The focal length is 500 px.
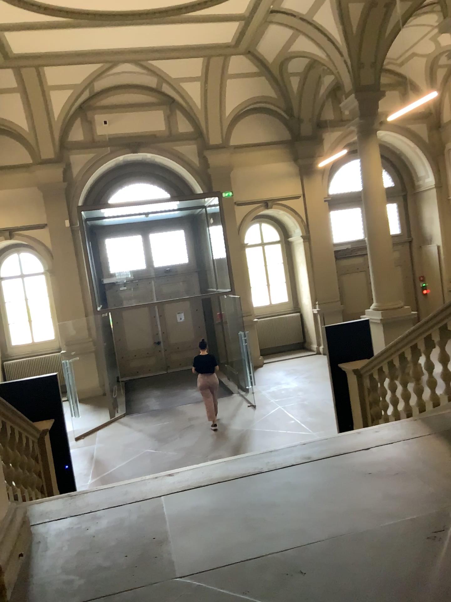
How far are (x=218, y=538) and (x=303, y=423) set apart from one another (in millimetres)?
2272

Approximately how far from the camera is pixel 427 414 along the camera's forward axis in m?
4.30

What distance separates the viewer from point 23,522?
120 inches

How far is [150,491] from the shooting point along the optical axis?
359cm

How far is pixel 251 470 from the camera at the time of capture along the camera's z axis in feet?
12.2

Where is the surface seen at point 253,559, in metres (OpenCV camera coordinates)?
(0.14, 1.35, 2.60)

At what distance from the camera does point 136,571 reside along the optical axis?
2.66 m

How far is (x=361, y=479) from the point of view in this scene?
10.9 feet

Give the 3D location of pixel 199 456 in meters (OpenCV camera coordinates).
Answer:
(-0.25, 1.48, 4.73)

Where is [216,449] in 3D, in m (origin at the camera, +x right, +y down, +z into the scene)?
(-0.10, 1.43, 4.78)

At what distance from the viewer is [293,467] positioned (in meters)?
3.69

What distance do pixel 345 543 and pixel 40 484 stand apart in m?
2.77

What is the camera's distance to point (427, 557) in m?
2.43

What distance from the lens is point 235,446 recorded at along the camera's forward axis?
4738mm
